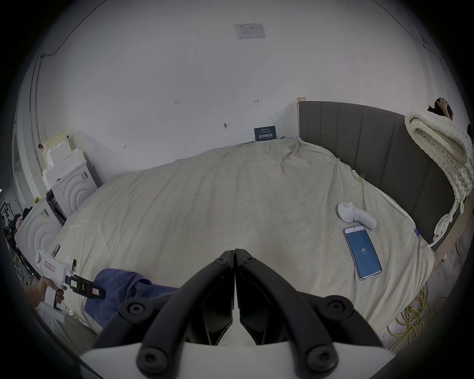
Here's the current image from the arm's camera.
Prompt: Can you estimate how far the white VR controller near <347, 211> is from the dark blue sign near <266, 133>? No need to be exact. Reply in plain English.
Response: A string stretched from the dark blue sign near <266, 133> to the white VR controller near <347, 211> would measure 94 centimeters.

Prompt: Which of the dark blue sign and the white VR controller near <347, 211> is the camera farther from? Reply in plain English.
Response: Comparing how far the dark blue sign and the white VR controller near <347, 211> are from the camera, the farther is the dark blue sign.

